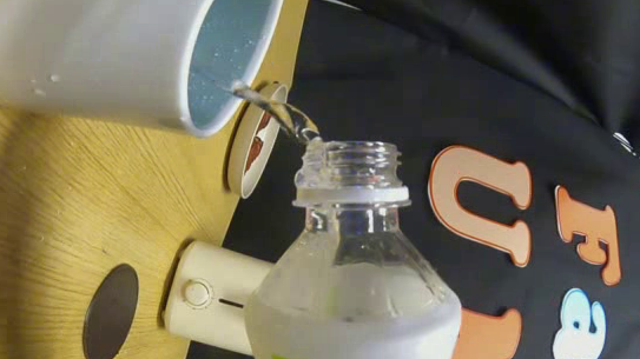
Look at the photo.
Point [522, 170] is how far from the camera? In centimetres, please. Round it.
95 cm
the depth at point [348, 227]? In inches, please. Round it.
4 in
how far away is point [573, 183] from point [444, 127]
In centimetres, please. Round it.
47 cm
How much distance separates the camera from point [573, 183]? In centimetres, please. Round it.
100 cm
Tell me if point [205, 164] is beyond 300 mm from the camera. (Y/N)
Y
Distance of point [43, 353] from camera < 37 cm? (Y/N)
Y
